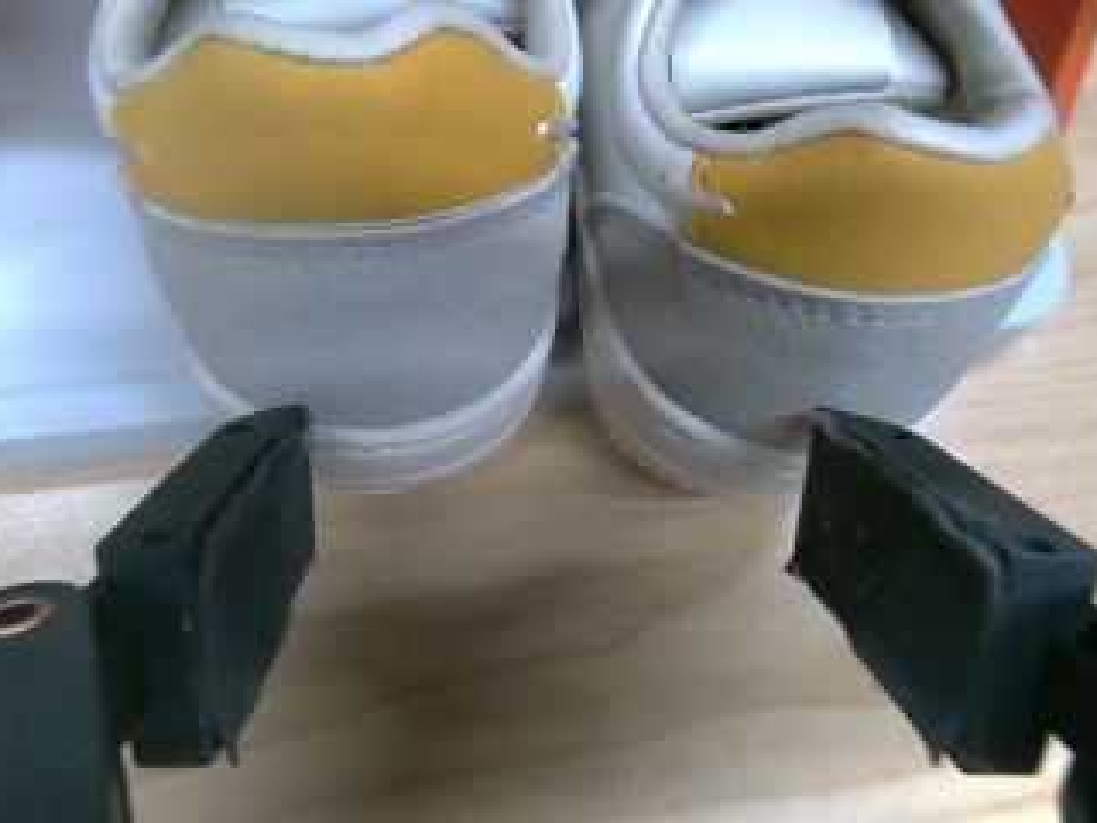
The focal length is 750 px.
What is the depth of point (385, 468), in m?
0.101
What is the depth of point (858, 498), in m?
0.083
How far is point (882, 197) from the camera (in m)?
0.072
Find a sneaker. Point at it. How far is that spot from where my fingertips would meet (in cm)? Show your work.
Where the fingertips would meet: pixel (550, 461), depth ≈ 11.4 cm
Sneaker: pixel (344, 132), depth ≈ 6.6 cm
Forward = object depth - fingertip depth = 6.6 - 11.4 = -4.8 cm
Right of the fingertips ≈ -2.2 cm
Down from the fingertips ≈ -3.2 cm
Total distance = √(forward² + right² + down²) = √((-4.8)² + (-2.2)² + (-3.2)²) = 6.2 cm
